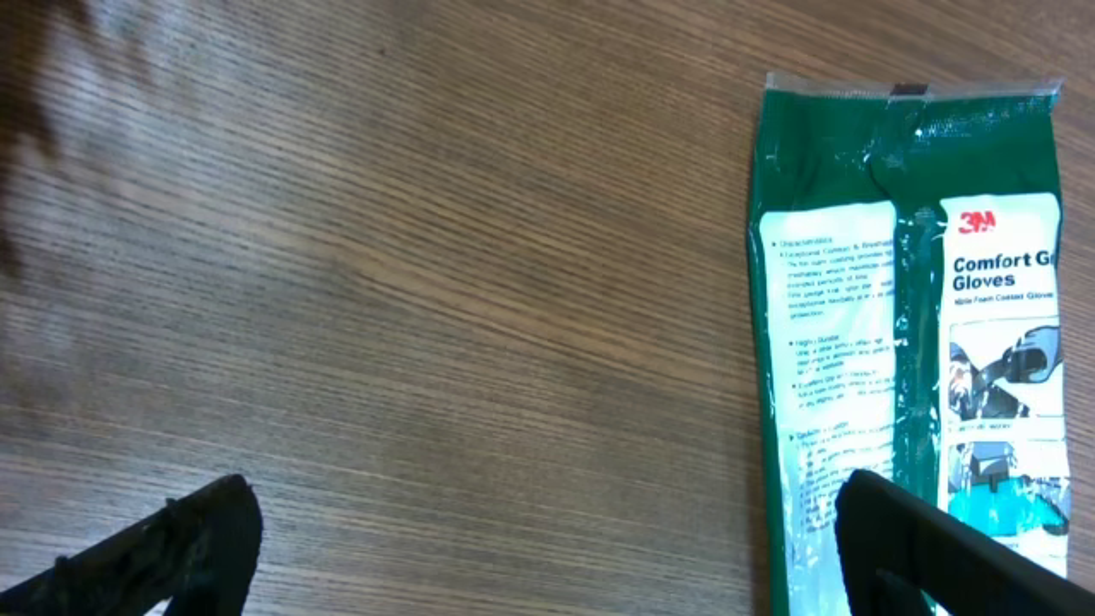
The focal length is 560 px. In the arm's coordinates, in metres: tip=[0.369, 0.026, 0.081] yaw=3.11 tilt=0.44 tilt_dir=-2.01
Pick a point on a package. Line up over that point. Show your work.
Package: pixel (907, 206)
Where the gripper would land: (495, 394)
Gap right in the picture ≈ 0.149 m
Gap up in the picture ≈ 0.067 m
Picture right, in the arm's axes = (cos(yaw), sin(yaw)) = (cos(3.11), sin(3.11)) = (-1.000, 0.032)
Picture up, in the arm's axes = (-sin(yaw), cos(yaw)) = (-0.032, -1.000)
Move = gap right × picture right + gap up × picture up = 0.149 × (-1.000, 0.032) + 0.067 × (-0.032, -1.000) = (-0.151, -0.062) m
New position = tip + move = (0.369, 0.026) + (-0.151, -0.062) = (0.218, -0.036) m
Length of the move = √((-0.151)² + (-0.062)²) = 0.163 m
Already lined up (within 0.02 m)? 0.163 ≥ 0.02, so no
